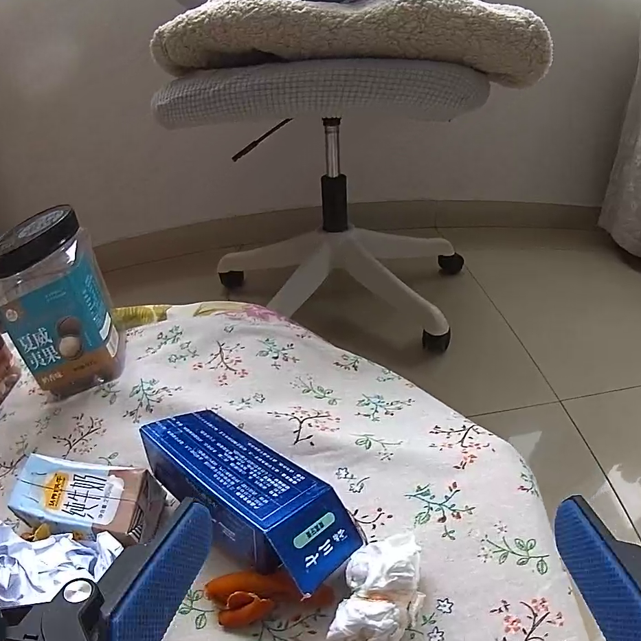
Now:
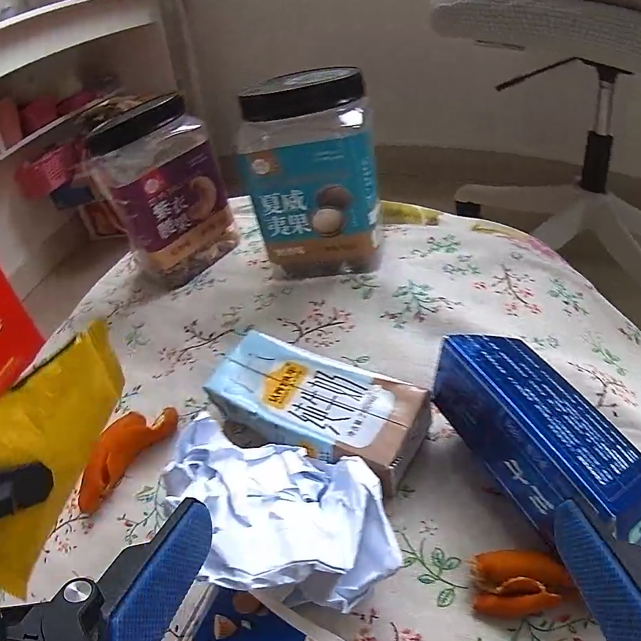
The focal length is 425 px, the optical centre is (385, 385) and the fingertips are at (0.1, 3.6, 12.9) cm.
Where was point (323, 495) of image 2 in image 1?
[94, 564]
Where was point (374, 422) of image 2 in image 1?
[113, 503]
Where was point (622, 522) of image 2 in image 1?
[279, 534]
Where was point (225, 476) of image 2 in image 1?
[21, 561]
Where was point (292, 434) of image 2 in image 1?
[66, 526]
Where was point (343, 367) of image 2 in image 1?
[91, 466]
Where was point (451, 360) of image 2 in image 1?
[148, 444]
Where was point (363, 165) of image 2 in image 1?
[84, 293]
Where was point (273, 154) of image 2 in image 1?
[18, 303]
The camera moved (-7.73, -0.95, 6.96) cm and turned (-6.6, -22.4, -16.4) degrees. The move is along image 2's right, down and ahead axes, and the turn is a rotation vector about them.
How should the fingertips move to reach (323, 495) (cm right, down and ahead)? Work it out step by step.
Match in image 1: (94, 564)
Lens distortion: too large to triangulate
Depth by eye ~ 15.6 cm
Right of the camera ~ -2.4 cm
Down from the camera ~ 4.2 cm
From the fingertips = (right, down, depth) - fingertips = (-2.4, 4.2, 15.6) - (0.1, 3.6, 12.9) = (-2.5, 0.6, 2.7) cm
Between the fingers? no
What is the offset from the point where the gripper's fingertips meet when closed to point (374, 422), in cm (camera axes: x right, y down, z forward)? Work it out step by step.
Match in image 1: (113, 503)
Lens distortion: too large to triangulate
Depth by eye ~ 19.9 cm
Right of the camera = (x - centre x) * depth / focal length = (374 - 385) * 19.9 / 425 = -0.5 cm
Down from the camera = (y - centre y) * depth / focal length = (422 - 385) * 19.9 / 425 = 1.7 cm
From the fingertips = (right, down, depth) - fingertips = (-0.5, 1.7, 19.9) - (0.1, 3.6, 12.9) = (-0.6, -1.9, 7.0) cm
Between the fingers? no
